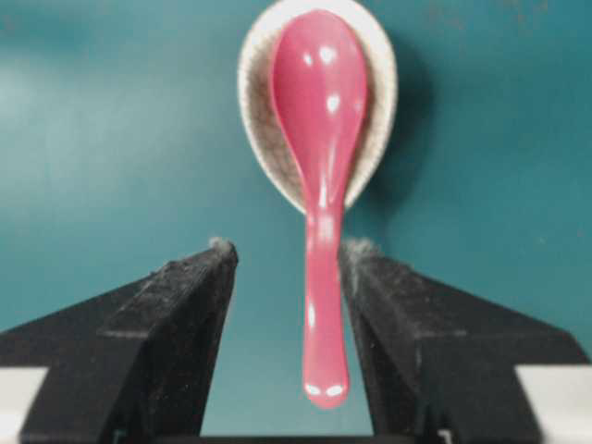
Query: Work out how far point (x=14, y=105) is from the camera's viewpoint. Report lengths in cm.
Result: Approximately 29.6cm
Query: Say the depth of point (x=453, y=52). Report lengths in cm.
Result: Approximately 25.4cm
Query: So how far away from us is the small speckled dish at (x=256, y=129) in this picture in cm?
Result: Approximately 24.5cm
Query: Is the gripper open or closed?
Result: It's open.
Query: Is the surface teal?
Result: Yes, it is.
Query: Can you tell how far point (x=50, y=101) is from the camera in cm?
Result: Approximately 29.2cm
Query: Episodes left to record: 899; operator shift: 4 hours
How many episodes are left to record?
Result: 899 episodes
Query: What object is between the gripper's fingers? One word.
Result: Spoon
